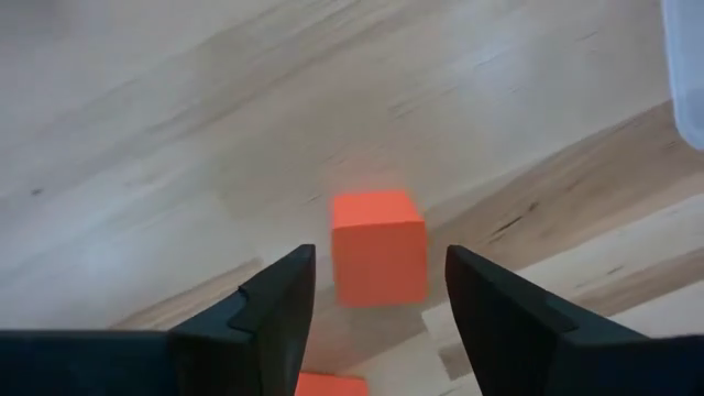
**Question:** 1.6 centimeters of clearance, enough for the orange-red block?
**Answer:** no

